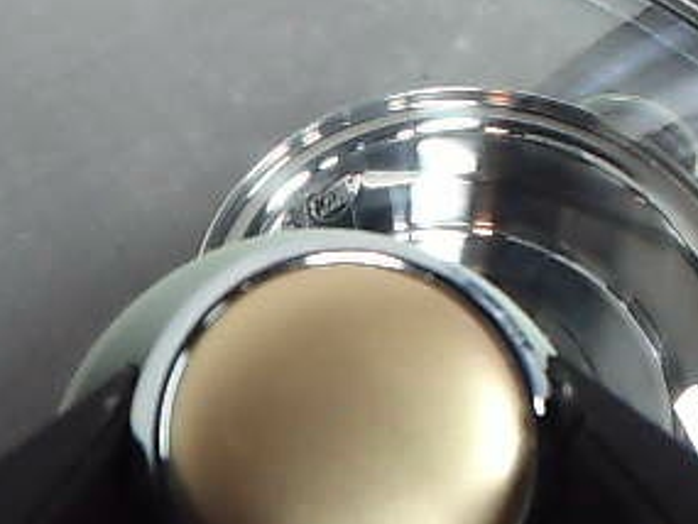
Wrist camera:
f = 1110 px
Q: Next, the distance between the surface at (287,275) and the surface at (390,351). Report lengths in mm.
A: Roughly 13 mm in a straight line.
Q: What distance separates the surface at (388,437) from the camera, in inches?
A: 4.3 in, roughly.
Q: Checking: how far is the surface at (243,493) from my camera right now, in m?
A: About 0.108 m from the camera.
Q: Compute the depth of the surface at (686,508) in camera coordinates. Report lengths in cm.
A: Close to 9.5 cm.
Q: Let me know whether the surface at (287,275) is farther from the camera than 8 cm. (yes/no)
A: Yes
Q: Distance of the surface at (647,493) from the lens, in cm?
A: Roughly 9.9 cm from the viewpoint.
